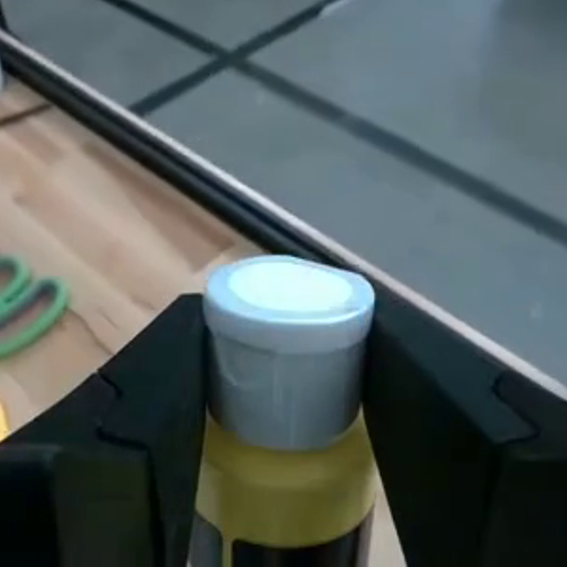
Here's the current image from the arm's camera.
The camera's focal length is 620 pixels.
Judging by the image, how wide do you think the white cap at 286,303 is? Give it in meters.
Around 0.023 meters
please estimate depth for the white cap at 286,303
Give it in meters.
Around 0.094 meters
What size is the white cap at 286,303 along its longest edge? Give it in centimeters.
Around 3.2 centimeters
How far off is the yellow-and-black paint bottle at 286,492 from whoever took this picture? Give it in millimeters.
Around 92 millimeters
